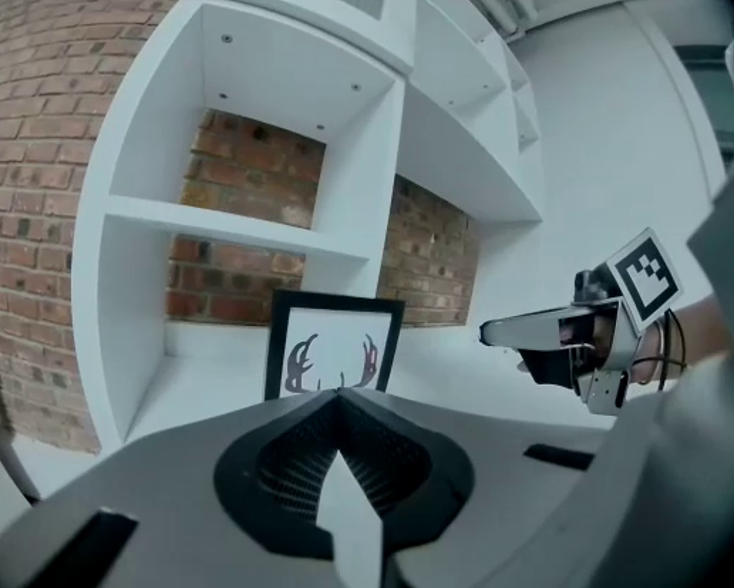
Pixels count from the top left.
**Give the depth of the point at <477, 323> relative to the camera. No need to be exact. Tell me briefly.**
Maybe 82 cm.

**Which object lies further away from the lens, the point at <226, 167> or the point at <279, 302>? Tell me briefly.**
Farther: the point at <226, 167>

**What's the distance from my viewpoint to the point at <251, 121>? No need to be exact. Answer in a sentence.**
Its depth is about 36 cm.

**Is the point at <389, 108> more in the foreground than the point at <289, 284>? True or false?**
true

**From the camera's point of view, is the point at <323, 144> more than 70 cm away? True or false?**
false

